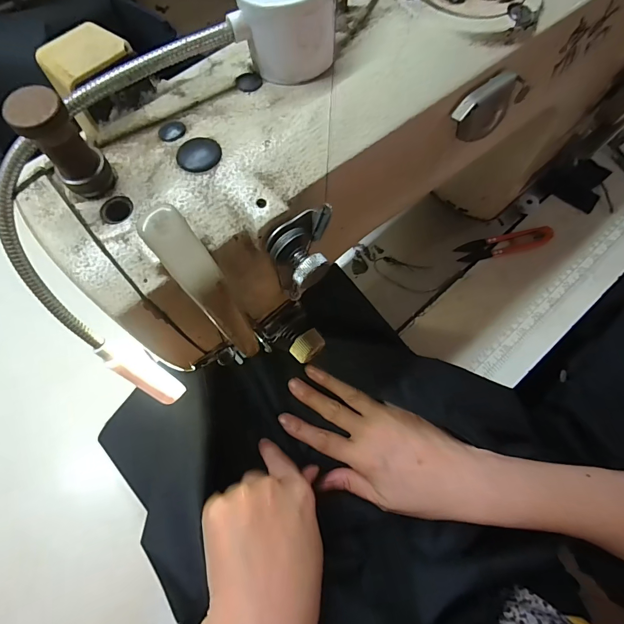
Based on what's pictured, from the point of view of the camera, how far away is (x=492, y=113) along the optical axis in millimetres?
175

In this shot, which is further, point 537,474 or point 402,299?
point 402,299

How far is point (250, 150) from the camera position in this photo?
13.8 centimetres

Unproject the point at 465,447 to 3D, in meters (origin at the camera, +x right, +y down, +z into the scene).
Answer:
(0.118, 0.104, 0.282)

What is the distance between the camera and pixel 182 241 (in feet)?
0.337

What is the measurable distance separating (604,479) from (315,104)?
0.319 m

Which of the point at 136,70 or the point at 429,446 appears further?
the point at 429,446

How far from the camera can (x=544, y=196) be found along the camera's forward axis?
0.416 metres

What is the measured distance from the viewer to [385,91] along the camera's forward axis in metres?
0.151

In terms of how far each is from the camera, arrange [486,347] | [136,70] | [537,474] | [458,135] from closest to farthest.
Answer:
[136,70]
[458,135]
[537,474]
[486,347]

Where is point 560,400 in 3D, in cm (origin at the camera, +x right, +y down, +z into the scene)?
(30.5, 10.9, 45.2)

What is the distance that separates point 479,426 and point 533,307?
153 millimetres

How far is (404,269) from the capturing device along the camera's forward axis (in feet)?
1.270

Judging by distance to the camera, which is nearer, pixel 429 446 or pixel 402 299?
pixel 429 446

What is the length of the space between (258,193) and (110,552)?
32.8 centimetres

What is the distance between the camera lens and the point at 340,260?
386 millimetres

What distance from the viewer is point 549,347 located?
358mm

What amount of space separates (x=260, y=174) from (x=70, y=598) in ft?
1.179

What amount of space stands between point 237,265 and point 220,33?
85mm

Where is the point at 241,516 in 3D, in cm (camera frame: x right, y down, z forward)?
(-4.1, 11.7, 21.1)

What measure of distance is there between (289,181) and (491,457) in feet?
0.833

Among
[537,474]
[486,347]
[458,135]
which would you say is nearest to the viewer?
[458,135]

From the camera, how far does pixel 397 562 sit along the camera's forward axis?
276 mm
